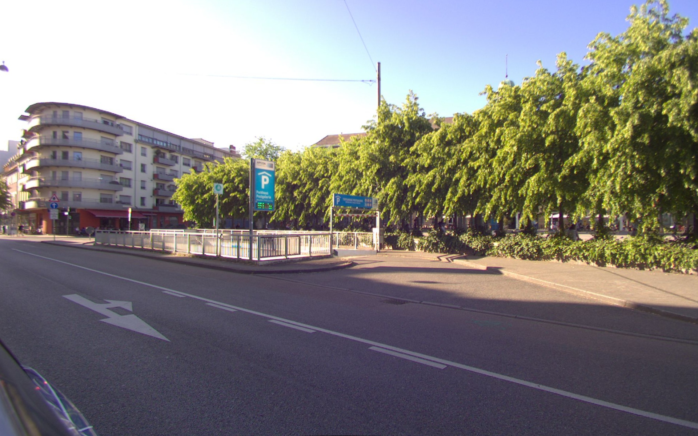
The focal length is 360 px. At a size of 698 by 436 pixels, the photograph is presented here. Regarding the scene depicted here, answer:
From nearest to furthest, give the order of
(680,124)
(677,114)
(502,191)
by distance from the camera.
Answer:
(677,114) < (680,124) < (502,191)

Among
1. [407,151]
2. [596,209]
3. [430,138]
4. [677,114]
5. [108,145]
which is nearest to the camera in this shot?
[677,114]

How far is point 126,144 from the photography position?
5897cm

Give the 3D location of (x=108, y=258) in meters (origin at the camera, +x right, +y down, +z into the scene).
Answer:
(-11.43, 1.96, 17.64)

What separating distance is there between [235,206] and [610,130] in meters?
28.9

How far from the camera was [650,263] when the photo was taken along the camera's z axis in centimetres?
1126

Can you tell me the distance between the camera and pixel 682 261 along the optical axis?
10.5 meters

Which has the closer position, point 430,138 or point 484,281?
point 484,281

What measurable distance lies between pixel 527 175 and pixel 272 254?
10.4m

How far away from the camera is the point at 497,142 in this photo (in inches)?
583

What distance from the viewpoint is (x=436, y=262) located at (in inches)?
597

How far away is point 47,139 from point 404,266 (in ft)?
197

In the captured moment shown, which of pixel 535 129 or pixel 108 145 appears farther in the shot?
pixel 108 145

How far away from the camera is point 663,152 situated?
10331mm

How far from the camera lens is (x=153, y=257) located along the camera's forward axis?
1718 cm

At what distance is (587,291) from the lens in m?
8.18

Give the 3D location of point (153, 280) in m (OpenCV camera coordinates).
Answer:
(-5.38, 1.75, 10.26)

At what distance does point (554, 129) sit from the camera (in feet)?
41.6

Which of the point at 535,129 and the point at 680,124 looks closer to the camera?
the point at 680,124

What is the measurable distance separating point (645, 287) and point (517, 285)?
108 inches

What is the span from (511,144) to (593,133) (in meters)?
2.44

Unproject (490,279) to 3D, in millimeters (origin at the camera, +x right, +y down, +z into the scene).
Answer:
(4216, 1741, 10403)

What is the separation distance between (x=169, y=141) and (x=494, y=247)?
67.1m
